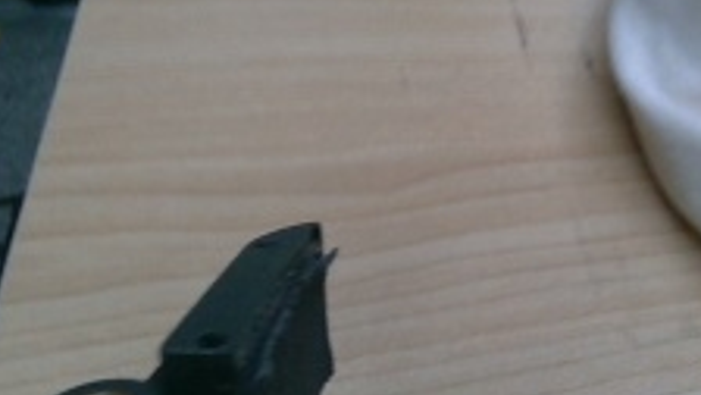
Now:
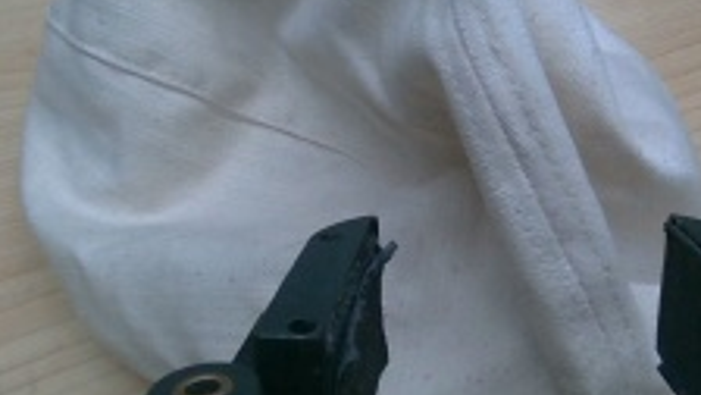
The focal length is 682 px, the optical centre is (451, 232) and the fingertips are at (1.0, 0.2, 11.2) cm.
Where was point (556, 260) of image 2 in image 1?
out of view
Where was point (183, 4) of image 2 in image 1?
out of view
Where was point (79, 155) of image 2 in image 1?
[671, 56]
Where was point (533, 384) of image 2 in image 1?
out of view
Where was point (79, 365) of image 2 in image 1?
[662, 254]
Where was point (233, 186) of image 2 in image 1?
out of view
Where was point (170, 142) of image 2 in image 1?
out of view
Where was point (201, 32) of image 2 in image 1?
out of view
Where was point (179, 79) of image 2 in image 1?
out of view
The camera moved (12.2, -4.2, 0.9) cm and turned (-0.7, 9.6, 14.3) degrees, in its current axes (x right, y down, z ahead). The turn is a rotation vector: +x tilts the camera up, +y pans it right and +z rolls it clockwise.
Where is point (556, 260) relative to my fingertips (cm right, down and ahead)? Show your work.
Match in image 1: out of view, so can't triangulate
Depth ~ 12.2 cm
Right of the camera = (x - centre x) * depth / focal length = (556 - 451) * 12.2 / 682 = 1.9 cm
Down from the camera = (y - centre y) * depth / focal length = (260 - 232) * 12.2 / 682 = 0.5 cm
From the fingertips = (right, down, depth) - fingertips = (1.9, 0.5, 12.2) - (1.0, 0.2, 11.2) = (0.9, 0.3, 1.0) cm
If I closed now, would that point be between the fingertips? maybe
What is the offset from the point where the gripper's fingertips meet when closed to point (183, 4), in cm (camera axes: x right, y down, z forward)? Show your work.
Match in image 1: out of view, so can't triangulate
Depth ~ 18.3 cm
Right of the camera = (x - centre x) * depth / focal length = (183 - 451) * 18.3 / 682 = -7.2 cm
Down from the camera = (y - centre y) * depth / focal length = (4 - 232) * 18.3 / 682 = -6.1 cm
From the fingertips = (right, down, depth) - fingertips = (-7.2, -6.1, 18.3) - (1.0, 0.2, 11.2) = (-8.2, -6.3, 7.1) cm
If I closed now, would that point be between the fingertips? no
